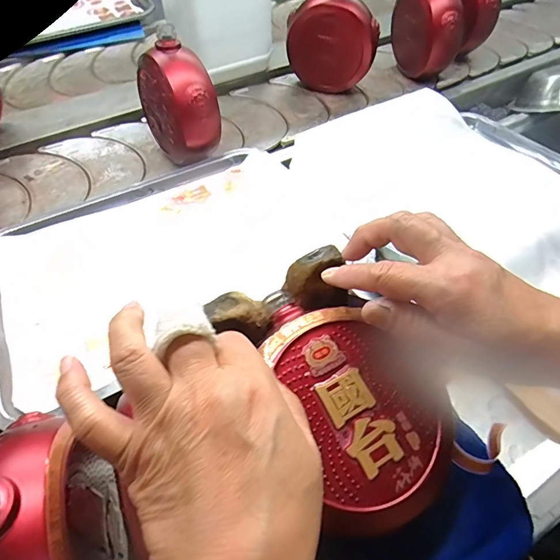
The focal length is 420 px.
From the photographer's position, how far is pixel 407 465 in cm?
24.4

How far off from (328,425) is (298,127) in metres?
0.513

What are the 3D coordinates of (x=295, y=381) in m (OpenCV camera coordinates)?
(0.010, 0.061, 0.253)

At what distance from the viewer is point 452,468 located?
28.1 centimetres

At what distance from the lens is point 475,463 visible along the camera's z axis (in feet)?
0.894

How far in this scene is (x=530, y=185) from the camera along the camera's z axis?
601 mm

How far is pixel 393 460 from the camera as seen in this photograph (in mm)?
244

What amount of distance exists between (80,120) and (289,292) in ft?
1.750

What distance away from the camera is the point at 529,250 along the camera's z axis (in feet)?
1.532

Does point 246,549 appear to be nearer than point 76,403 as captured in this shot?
Yes

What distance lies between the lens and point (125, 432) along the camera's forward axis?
18.1 cm

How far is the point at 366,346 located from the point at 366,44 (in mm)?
551

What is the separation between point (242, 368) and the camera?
0.193m

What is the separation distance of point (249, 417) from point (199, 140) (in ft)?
1.384

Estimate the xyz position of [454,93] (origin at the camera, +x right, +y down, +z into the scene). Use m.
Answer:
(0.287, -0.307, 0.687)

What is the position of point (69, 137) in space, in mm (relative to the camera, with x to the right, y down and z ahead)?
(-314, -212, 622)

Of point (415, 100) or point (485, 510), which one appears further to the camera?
point (415, 100)

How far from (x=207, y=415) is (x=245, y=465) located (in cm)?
2.5

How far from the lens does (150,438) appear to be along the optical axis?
0.175m

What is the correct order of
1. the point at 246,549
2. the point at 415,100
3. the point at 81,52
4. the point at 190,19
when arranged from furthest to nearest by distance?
the point at 81,52 → the point at 415,100 → the point at 190,19 → the point at 246,549

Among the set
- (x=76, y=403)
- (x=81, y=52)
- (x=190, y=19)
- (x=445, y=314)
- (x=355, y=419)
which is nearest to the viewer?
(x=76, y=403)

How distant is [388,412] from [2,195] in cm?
55.9

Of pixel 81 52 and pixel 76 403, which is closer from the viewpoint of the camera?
pixel 76 403
